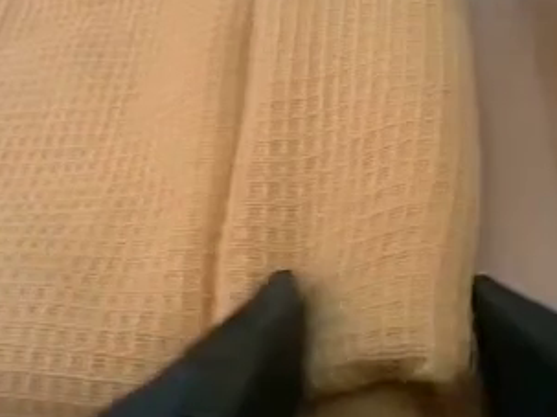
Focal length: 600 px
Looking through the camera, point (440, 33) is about 12.4 cm away.
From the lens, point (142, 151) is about 14.8 cm away.
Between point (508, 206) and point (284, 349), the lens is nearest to point (284, 349).
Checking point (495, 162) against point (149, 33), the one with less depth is point (495, 162).
